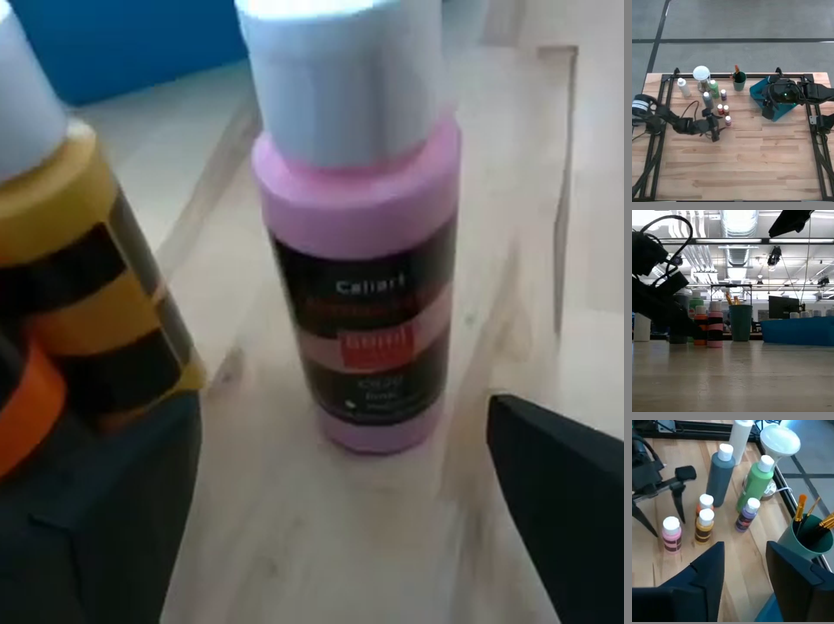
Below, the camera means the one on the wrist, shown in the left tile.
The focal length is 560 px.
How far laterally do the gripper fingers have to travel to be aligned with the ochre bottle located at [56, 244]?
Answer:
left 5.3cm
